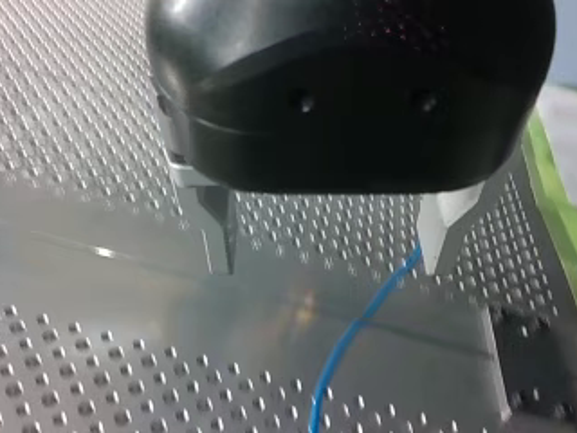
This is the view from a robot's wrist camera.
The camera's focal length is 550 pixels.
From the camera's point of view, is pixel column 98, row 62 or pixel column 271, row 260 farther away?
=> Pixel column 98, row 62 is further.
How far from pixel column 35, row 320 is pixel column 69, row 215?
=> Around 4.1 in.
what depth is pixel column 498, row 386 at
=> I'd estimate 14.5 in.
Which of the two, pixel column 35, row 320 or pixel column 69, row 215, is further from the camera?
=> The farther one is pixel column 69, row 215.
